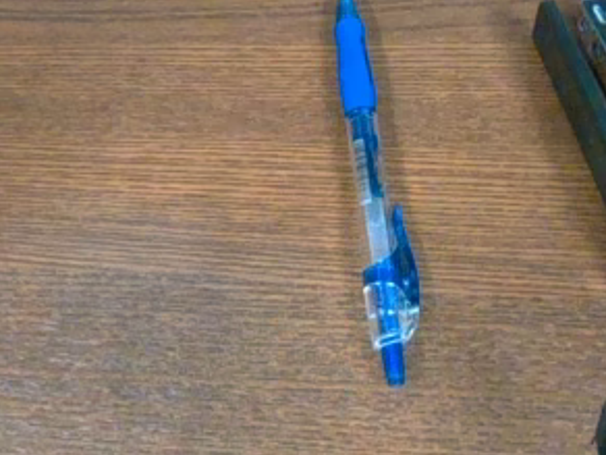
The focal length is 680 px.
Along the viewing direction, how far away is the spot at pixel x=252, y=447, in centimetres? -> 19.1 centimetres.
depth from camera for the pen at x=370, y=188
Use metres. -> 0.213 metres.
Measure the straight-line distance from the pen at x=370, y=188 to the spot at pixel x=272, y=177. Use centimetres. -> 3.5 centimetres.
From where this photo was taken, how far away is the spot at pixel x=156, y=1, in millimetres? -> 270 millimetres.
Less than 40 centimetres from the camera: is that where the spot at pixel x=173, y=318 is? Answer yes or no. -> Yes.
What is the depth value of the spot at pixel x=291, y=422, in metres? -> 0.193 metres.
